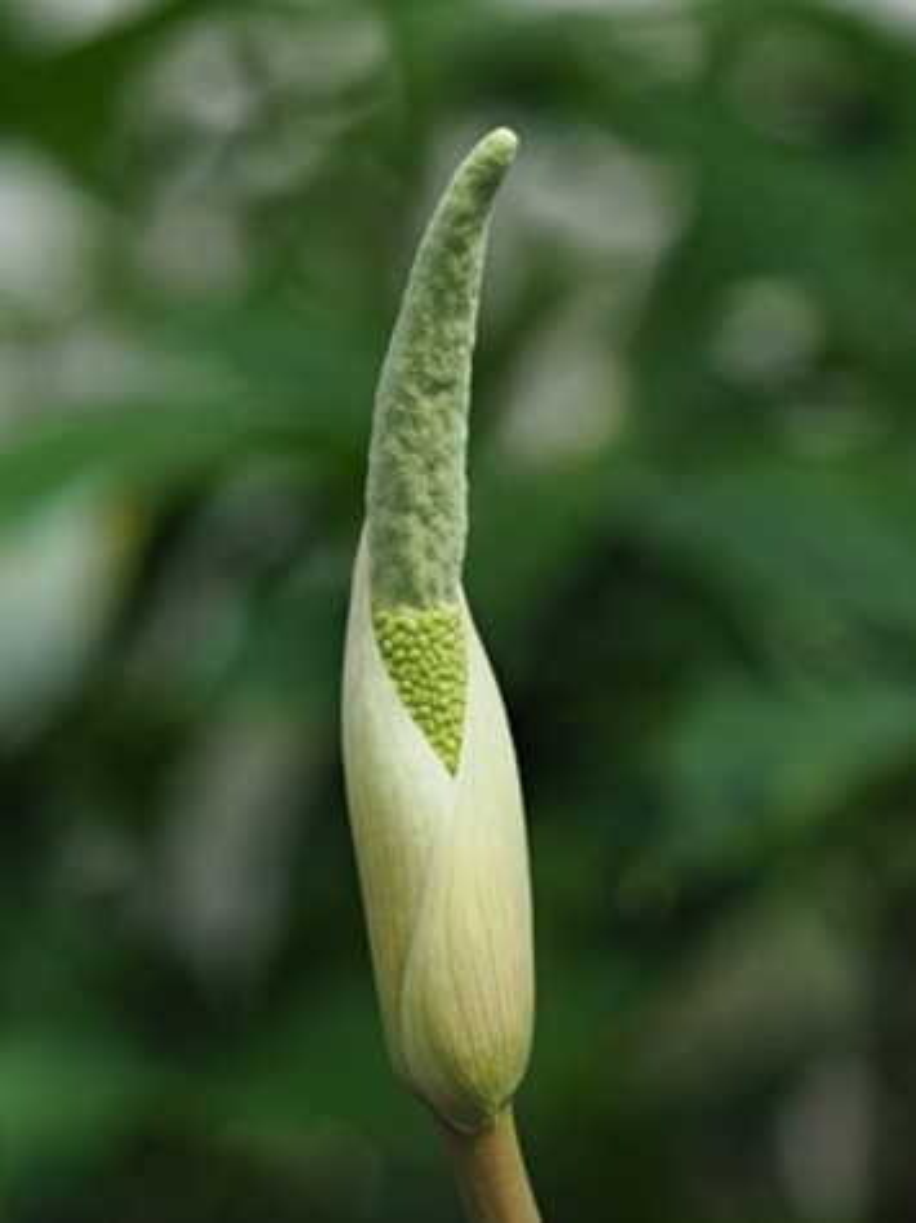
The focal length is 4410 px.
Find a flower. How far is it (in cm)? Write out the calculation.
Location: (437, 703)
Opposite edges: (460, 169), (460, 1128)
Span in the image = 1128 - 169 = 959 px
Actual span: about 17.4 cm
Depth = focal length * actual span / span in the image = 4410 * 17.4 / 959 = 80.0 cm
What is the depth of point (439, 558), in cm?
78.4
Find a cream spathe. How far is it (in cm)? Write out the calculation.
Location: (442, 878)
Opposite edges: (365, 543), (478, 1126)
Span in the image = sqrt((478 - 365)^2 + (1126 - 543)^2) = 594 px
Actual span: about 10.9 cm
Depth = focal length * actual span / span in the image = 4410 * 10.9 / 594 = 80.9 cm
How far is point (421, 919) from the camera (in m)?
0.808
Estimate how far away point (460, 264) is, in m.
0.753
